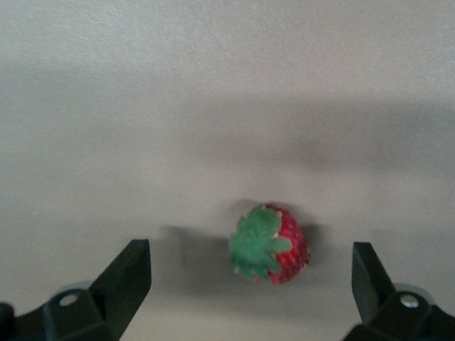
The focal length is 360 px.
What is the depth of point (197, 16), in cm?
14.9
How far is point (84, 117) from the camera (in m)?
0.155
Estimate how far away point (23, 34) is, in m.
0.150
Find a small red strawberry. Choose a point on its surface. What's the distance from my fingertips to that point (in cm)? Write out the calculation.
Where the fingertips would meet: pixel (255, 250), depth: about 16.4 cm
Small red strawberry: pixel (269, 250), depth: about 14.8 cm
Ahead = object depth - fingertip depth = 14.8 - 16.4 = -1.6 cm
Right of the fingertips: about 0.7 cm
Down from the fingertips: about -0.6 cm
Total distance = sqrt(ahead^2 + right^2 + down^2) = sqrt((-1.6)^2 + 0.7^2 + (-0.6)^2) = 1.8 cm
